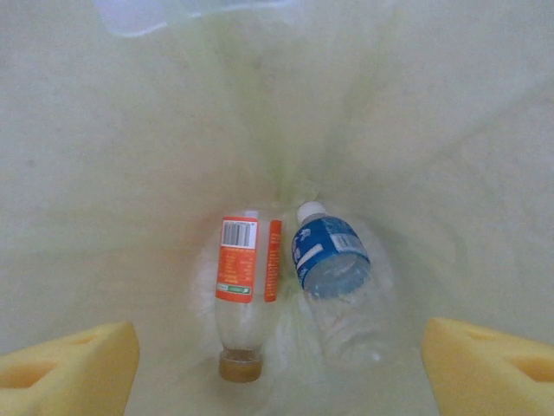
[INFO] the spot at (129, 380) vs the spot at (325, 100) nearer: spot at (129, 380)
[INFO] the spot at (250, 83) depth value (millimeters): 193
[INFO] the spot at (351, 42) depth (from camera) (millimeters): 164
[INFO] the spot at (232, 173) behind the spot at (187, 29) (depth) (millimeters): 127
